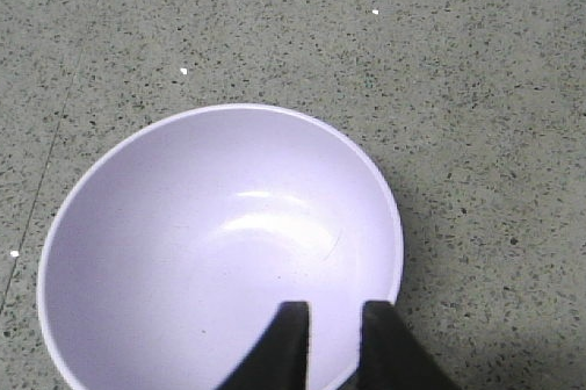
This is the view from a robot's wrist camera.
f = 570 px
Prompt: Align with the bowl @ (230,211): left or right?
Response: Left

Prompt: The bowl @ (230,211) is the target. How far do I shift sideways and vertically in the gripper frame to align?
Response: Left by 48 millimeters, then down by 30 millimeters

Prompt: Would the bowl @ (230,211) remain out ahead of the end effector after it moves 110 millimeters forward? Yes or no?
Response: Yes

